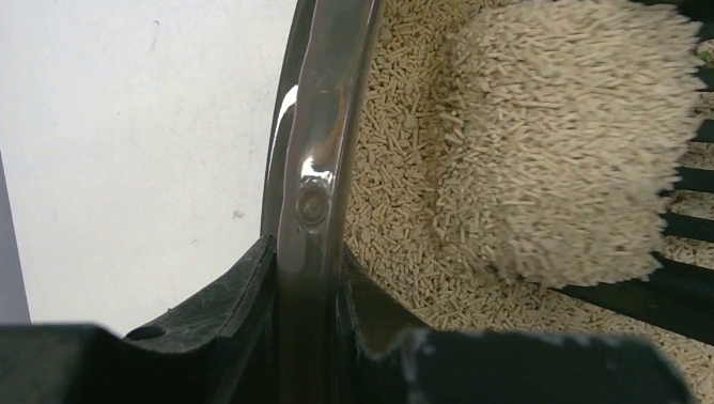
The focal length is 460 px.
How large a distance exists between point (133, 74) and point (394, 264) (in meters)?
0.24

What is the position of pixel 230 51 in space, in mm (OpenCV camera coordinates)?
(-85, -101, 302)

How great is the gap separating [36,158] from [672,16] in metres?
0.44

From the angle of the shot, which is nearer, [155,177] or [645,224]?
[645,224]

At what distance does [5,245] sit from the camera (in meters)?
0.39

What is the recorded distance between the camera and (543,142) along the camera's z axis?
0.748 feet

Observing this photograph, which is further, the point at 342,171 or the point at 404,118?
the point at 404,118

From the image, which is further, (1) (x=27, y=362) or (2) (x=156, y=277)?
(2) (x=156, y=277)

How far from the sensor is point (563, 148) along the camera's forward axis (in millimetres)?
226

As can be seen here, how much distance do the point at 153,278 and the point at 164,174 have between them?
0.08 meters

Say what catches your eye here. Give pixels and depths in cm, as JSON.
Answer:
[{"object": "litter box", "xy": [325, 91], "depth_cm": 11.4}]

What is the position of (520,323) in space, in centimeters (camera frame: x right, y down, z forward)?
(8.2, 6.1, 24.0)

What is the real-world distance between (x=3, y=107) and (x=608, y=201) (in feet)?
1.50

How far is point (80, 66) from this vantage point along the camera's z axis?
0.35m

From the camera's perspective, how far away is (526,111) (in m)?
0.23

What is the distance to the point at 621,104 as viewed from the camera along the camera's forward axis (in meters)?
0.22

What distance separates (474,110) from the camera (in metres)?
0.24

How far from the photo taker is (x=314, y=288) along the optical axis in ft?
0.32
